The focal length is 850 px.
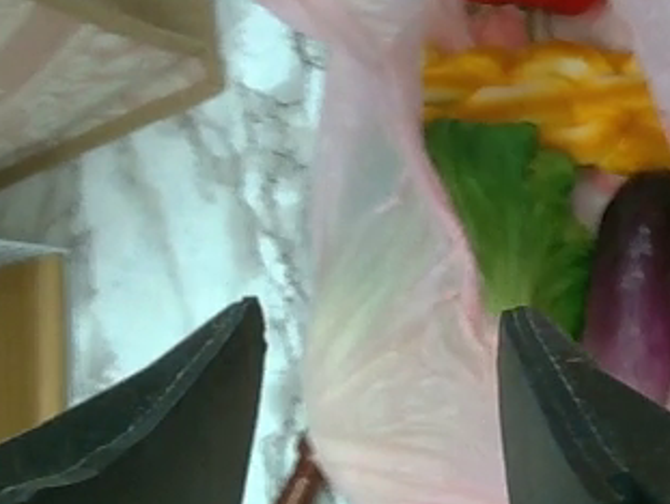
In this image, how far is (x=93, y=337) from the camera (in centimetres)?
57.1

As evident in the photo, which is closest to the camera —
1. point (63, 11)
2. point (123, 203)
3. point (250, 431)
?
point (250, 431)

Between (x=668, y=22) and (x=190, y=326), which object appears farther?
(x=190, y=326)

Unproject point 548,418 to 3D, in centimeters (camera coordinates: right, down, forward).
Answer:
(2.4, 1.9, 9.5)

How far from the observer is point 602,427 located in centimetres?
8.8

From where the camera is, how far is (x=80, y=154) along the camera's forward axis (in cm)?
60.0

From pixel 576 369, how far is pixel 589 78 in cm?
31.3

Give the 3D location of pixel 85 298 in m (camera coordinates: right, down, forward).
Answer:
(-0.164, 0.030, 0.580)

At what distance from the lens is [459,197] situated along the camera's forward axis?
0.36m

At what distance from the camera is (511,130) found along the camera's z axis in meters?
0.37

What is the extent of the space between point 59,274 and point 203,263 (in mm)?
115

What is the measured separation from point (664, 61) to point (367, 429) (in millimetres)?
167

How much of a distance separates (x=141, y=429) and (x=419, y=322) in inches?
8.77

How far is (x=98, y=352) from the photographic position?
56.7cm

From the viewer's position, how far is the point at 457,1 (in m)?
0.44

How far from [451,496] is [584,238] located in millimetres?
142

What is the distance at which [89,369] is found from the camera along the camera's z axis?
1.866ft

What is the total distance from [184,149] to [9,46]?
13.3 cm

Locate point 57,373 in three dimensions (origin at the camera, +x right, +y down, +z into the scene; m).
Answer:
(-0.180, 0.079, 0.572)

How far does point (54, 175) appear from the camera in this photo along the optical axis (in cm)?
61.1

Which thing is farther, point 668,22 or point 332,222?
point 332,222

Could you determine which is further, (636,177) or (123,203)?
(123,203)

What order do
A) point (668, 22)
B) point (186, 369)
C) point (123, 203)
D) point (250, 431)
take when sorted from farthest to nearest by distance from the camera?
point (123, 203) > point (668, 22) > point (250, 431) > point (186, 369)
